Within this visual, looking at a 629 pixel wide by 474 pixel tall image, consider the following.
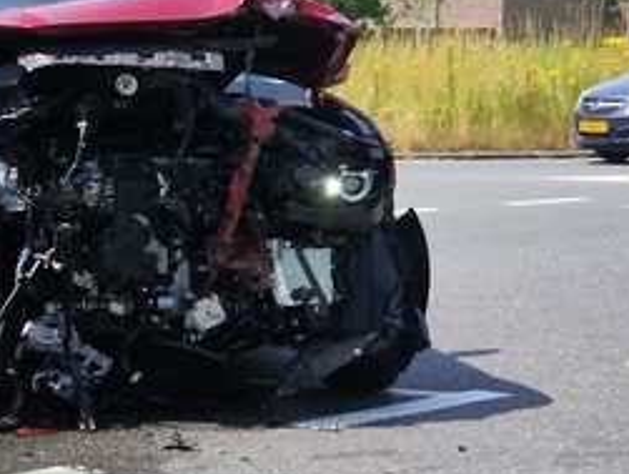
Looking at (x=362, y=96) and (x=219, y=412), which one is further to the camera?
(x=362, y=96)

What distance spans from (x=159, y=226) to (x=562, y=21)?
25.9 metres

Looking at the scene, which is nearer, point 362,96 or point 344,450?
point 344,450

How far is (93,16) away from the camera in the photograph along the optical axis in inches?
282

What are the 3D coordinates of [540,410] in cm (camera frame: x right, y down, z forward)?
(82, 63, 793)

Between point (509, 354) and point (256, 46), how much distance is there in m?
2.29

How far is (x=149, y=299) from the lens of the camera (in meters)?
7.37

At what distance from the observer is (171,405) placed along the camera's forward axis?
7.93 meters

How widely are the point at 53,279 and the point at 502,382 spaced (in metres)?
2.11

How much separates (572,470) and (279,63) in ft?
6.40

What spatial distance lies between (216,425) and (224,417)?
0.15 m

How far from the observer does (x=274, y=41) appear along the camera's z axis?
301 inches

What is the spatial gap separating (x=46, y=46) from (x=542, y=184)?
1365 cm

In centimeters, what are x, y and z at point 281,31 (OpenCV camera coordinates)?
(-11, -71, 756)

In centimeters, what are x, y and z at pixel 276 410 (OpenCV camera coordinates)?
(-14, 62, 787)

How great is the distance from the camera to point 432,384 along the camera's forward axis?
27.8 feet

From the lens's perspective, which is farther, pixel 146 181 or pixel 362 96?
pixel 362 96

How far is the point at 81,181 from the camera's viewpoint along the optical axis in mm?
7200

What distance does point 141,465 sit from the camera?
681cm

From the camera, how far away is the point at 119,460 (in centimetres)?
688

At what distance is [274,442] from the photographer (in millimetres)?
7257
